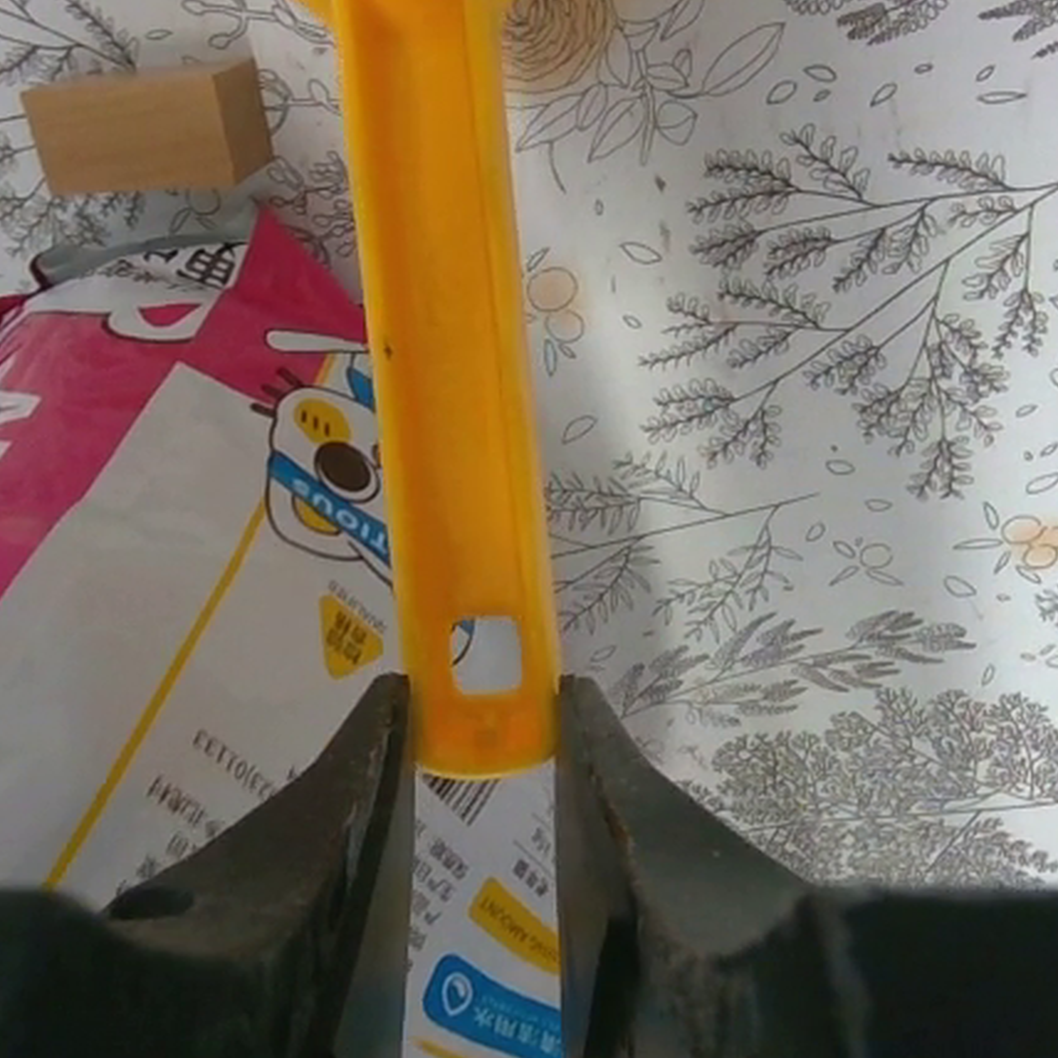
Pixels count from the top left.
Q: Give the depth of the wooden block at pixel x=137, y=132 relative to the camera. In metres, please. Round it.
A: 0.25 m, roughly.
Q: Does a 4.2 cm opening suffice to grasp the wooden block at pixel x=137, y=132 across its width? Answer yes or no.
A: Yes.
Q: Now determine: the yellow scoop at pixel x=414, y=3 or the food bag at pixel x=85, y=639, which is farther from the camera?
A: It's the food bag.
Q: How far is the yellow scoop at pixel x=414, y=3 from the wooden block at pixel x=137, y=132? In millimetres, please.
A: Straight line: 136 mm.
